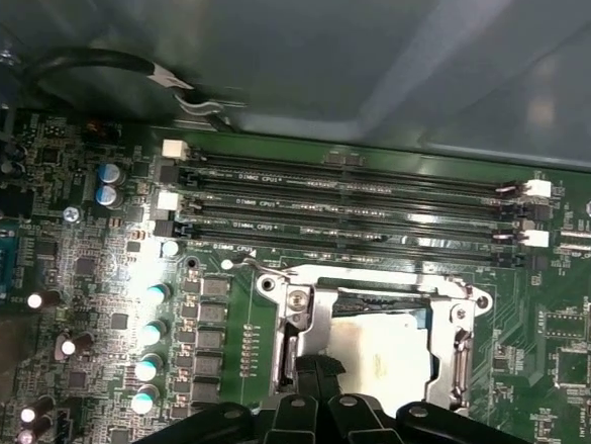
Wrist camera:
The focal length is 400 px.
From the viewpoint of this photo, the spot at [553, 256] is 18 cm away.
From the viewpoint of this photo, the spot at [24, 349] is 15 cm away.
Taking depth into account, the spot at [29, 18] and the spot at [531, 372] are 22 cm apart.
